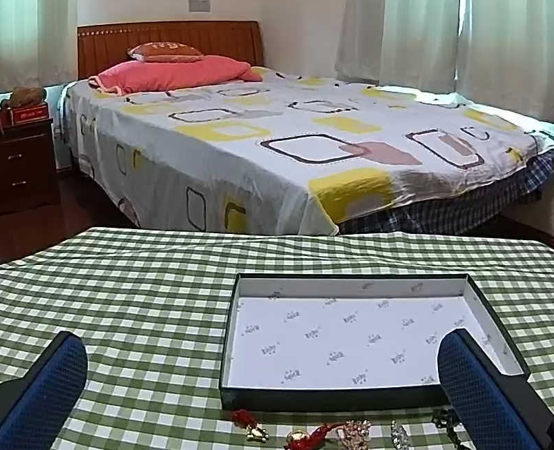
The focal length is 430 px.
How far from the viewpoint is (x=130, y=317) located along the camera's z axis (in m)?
0.503

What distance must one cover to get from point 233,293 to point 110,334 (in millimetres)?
159

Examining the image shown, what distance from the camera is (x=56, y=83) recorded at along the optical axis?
2059mm

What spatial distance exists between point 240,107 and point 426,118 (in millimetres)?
698

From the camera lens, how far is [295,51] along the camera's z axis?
2682 mm

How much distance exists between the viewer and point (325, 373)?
1.410 ft

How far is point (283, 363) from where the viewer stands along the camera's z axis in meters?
0.442

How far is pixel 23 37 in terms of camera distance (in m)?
1.865

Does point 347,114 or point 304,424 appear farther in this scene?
point 347,114

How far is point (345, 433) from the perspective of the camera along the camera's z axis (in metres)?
0.355

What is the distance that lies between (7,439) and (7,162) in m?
2.201

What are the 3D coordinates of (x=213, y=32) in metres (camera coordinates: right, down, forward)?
(-0.425, -1.311, 2.675)

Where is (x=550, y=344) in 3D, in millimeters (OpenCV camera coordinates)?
(355, 156, 452)

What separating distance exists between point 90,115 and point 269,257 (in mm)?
1453

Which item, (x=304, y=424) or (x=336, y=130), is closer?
(x=304, y=424)

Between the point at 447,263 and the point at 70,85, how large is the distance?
7.185 feet

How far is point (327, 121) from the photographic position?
130.0 cm

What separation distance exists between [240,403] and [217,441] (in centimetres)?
4.4

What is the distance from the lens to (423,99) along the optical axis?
1958mm

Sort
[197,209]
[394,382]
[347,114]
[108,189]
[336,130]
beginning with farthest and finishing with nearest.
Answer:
[108,189]
[347,114]
[336,130]
[197,209]
[394,382]

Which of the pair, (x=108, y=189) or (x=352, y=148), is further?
(x=108, y=189)

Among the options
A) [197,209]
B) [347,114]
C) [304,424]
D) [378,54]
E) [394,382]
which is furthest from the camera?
[378,54]

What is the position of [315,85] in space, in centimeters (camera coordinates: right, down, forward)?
(21.2, -76.2, 223.5)
